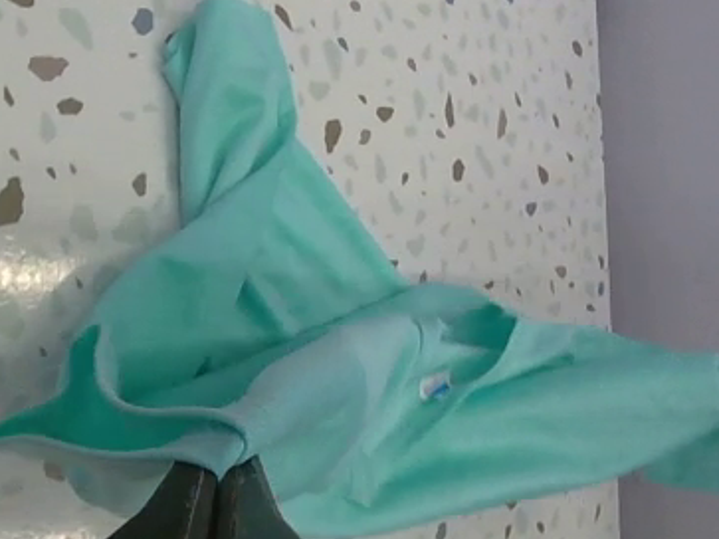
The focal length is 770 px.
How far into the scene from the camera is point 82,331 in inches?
13.87

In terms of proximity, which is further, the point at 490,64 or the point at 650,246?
the point at 650,246

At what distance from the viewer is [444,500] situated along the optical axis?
1.481 feet

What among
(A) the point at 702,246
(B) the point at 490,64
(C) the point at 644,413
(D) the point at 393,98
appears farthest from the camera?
(A) the point at 702,246

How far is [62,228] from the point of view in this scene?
0.361 metres

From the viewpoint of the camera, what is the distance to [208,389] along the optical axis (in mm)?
372

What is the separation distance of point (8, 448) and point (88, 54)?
0.197m

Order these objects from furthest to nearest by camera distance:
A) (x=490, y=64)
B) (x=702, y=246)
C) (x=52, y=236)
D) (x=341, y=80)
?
(x=702, y=246), (x=490, y=64), (x=341, y=80), (x=52, y=236)

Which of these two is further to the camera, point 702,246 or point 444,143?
point 702,246

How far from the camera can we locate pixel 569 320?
73.8cm

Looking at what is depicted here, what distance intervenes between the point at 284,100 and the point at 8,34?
0.546ft

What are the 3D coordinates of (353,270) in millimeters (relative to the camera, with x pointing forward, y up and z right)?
(497, -1, -5)

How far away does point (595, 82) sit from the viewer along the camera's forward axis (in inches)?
31.76

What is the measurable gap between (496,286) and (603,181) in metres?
0.228

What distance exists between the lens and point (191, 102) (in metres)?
0.414

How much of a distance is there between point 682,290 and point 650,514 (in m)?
0.234

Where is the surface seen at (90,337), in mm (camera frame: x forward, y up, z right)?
(342, -31, -124)

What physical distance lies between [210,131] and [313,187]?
0.267 ft

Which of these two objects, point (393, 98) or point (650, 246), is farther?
point (650, 246)

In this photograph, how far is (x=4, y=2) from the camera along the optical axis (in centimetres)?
35.0

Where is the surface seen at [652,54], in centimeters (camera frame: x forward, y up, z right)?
(83.9, 21.6, 29.3)

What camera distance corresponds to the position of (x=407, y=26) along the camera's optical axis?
0.581 meters

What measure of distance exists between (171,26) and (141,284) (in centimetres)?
14.6
